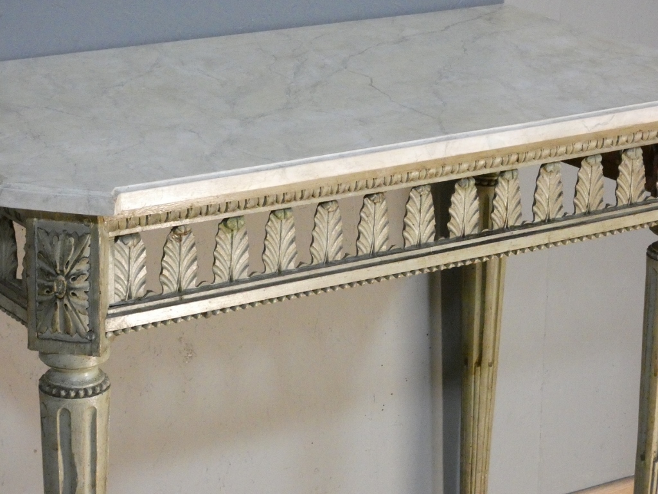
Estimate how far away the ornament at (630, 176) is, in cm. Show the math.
Edge pixels: (630, 148), (630, 203)
Actual span ≈ 7.1 cm
Span in pixels = 203 − 148 = 55 px
Focal length ≈ 2230 px
Distance from the camera = focal length × actual span ÷ span in pixels = 2230 × 7.1 ÷ 55 = 287.9 cm
